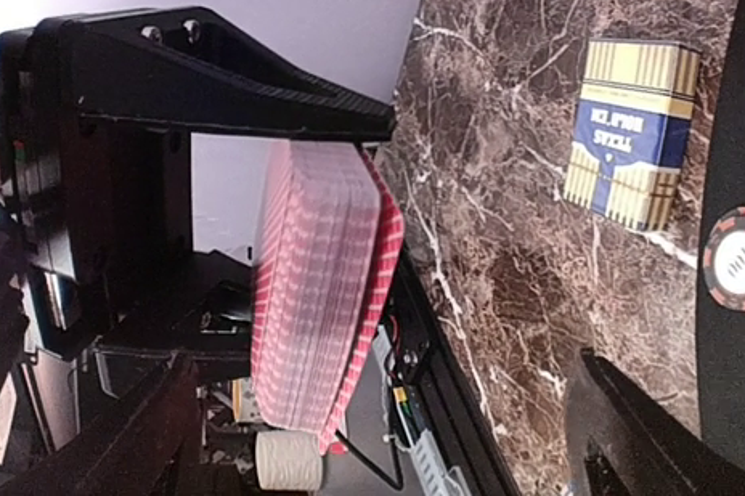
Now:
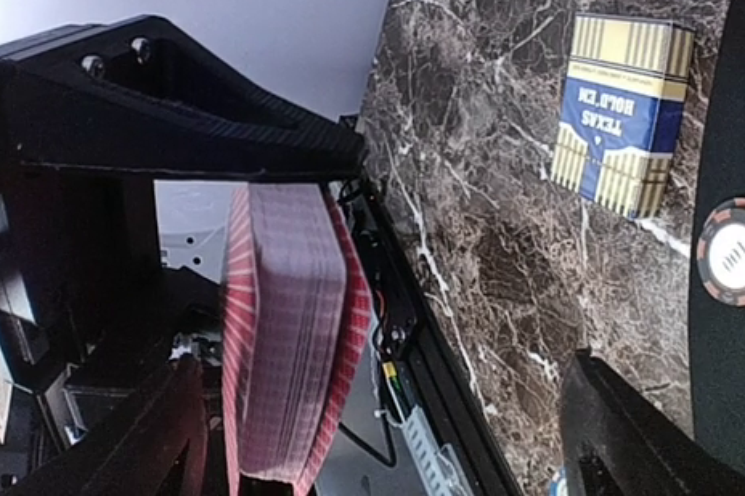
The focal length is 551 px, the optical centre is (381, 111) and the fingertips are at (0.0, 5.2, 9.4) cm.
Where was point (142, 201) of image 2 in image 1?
[180, 185]
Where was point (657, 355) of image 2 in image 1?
[665, 366]
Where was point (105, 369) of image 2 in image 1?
[136, 334]
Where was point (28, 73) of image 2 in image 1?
[95, 32]
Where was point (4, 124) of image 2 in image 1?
[68, 78]
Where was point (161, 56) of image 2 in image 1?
[209, 38]
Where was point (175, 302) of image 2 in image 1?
[206, 280]
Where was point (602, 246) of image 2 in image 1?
[613, 262]
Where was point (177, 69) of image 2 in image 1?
[223, 50]
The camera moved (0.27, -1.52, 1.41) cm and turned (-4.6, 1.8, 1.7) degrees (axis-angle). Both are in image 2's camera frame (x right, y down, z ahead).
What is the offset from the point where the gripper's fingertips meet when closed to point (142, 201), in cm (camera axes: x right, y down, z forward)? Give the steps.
Match in image 1: (180, 185)
Lens distortion: significant, but it mostly cancels in the depth
With the camera's turn undone = (180, 185) rotated by (4.6, -1.8, -1.7) degrees = (163, 147)
Disparity in y = 147 - 201 = -54 px
Pixels from centre = 147 - 111 = 36 px
Depth = (focal length * move down - pixels from centre * move ahead) / disparity = (551 * (-1.52) - 36 * 1.41) / (-54) = (-837.52 - 50.76) / (-54) = -888.28 / (-54) = 16.4 cm
Right of the camera ≈ -7.8 cm
Down from the camera ≈ 2.9 cm
Offset = (right, down, depth) - fingertips = (-7.8, 2.9, 16.4) - (0.0, 5.2, 9.4) = (-7.8, -2.3, 7.0) cm
Would the fingertips close on that exact spot? no
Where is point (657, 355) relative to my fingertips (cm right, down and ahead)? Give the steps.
Match in image 1: (665, 366)
Lens distortion: significant, but it mostly cancels in the depth
With the camera's turn undone = (665, 366) rotated by (4.6, -1.8, -1.7) degrees = (641, 303)
Disparity in y = 303 - 355 = -52 px
Pixels from centre = 303 - 111 = 192 px
Depth = (focal length * move down - pixels from centre * move ahead) / disparity = (551 * (-1.52) - 192 * 1.41) / (-52) = (-837.52 - 270.72) / (-52) = -1108.24 / (-52) = 21.3 cm
Right of the camera ≈ 12.6 cm
Down from the camera ≈ 11.1 cm
Offset = (right, down, depth) - fingertips = (12.6, 11.1, 21.3) - (0.0, 5.2, 9.4) = (12.6, 5.9, 11.9) cm
Would the fingertips close on that exact spot? no
